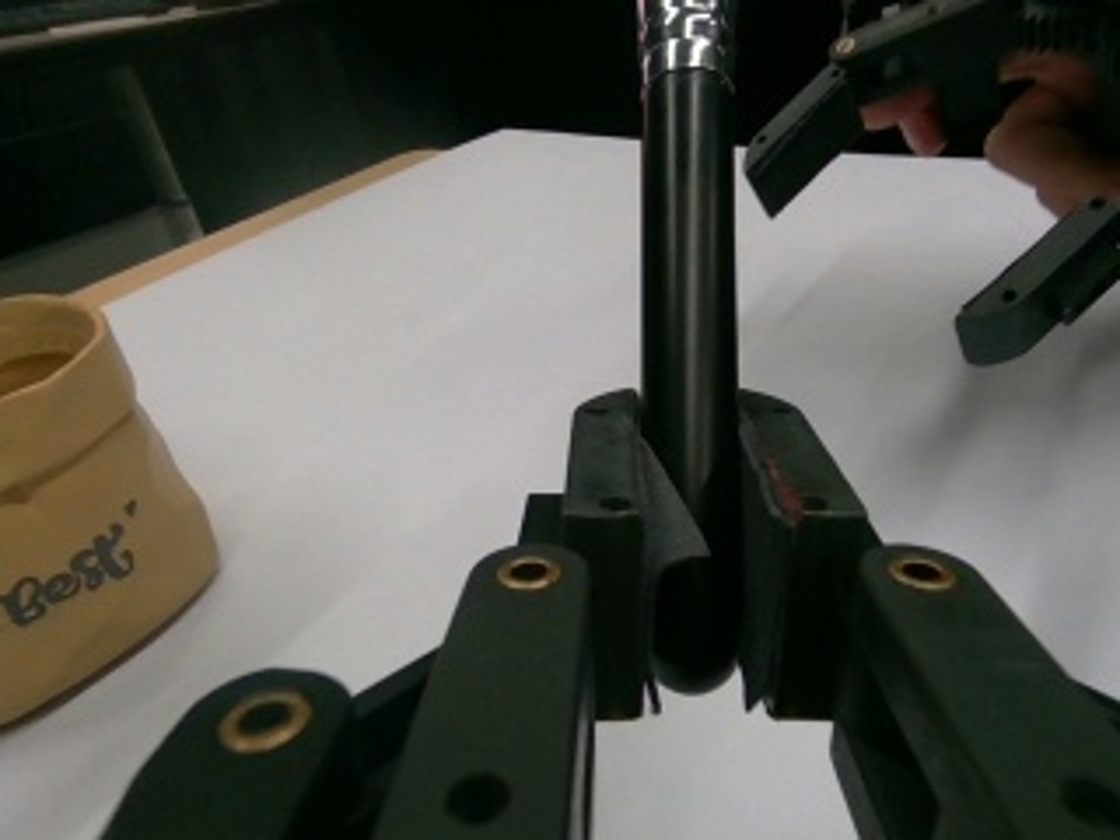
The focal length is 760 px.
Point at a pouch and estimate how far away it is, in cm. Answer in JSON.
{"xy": [5, 509], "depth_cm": 16.0}
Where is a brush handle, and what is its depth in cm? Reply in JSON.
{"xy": [691, 316], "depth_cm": 8.5}
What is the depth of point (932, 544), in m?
0.207
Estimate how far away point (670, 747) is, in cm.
16.4
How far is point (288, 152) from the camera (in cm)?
178.2
